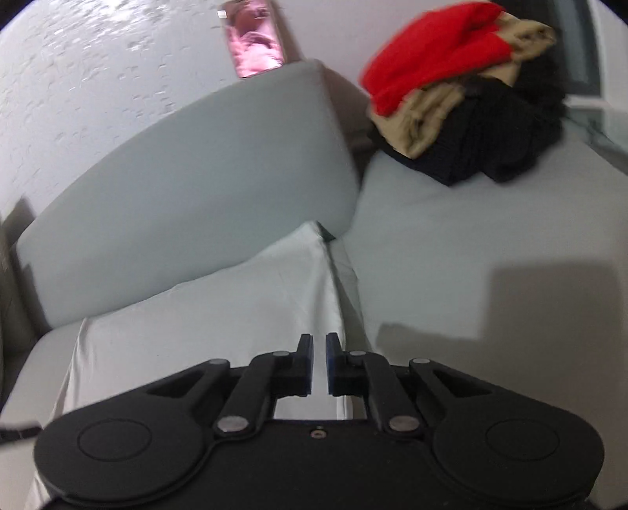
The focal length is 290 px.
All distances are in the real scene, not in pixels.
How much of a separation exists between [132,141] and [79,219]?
196mm

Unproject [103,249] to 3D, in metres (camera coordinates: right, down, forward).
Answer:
(-0.392, -0.036, 0.420)

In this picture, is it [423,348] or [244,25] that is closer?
[423,348]

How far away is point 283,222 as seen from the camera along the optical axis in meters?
0.367

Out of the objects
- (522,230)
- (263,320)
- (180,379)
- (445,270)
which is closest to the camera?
(180,379)

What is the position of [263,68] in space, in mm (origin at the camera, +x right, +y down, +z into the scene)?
(-90, -320, 379)

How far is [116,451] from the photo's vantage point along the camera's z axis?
38 millimetres

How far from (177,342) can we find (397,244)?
0.260 metres

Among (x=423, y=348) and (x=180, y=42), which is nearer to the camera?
(x=423, y=348)

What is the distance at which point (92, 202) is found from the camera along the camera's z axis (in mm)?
397

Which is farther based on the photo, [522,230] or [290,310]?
[290,310]

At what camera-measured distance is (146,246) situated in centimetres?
40.3

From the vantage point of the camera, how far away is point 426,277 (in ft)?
0.668

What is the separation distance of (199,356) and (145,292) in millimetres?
239

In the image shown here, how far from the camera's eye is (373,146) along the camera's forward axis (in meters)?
0.376

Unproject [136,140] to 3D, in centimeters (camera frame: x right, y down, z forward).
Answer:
(-29.2, -20.4, 36.2)

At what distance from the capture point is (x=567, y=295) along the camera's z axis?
4.33 inches

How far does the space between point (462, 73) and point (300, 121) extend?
8.01 inches

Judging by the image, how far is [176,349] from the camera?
0.290 meters

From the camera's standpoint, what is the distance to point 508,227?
0.166 meters

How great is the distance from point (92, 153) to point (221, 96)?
397mm

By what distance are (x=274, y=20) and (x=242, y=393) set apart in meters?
0.513

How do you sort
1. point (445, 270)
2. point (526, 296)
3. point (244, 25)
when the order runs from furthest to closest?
point (244, 25), point (445, 270), point (526, 296)
